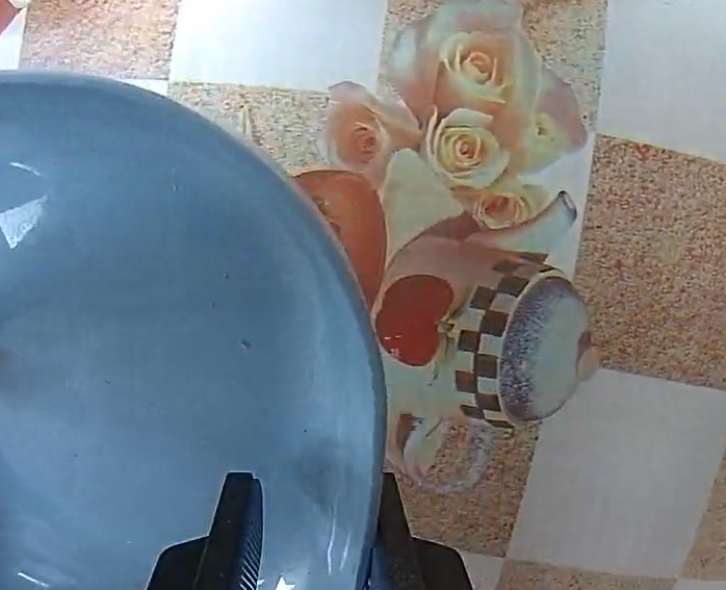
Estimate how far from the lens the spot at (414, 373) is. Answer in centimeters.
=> I'd estimate 22.8 centimeters.
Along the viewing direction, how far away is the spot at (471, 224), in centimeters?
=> Roughly 21.8 centimeters from the viewpoint.
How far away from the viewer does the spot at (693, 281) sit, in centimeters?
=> Around 21.2 centimeters.
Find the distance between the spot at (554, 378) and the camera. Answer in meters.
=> Roughly 0.222 meters.
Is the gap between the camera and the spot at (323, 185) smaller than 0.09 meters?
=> no
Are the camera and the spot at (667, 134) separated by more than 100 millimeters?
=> yes
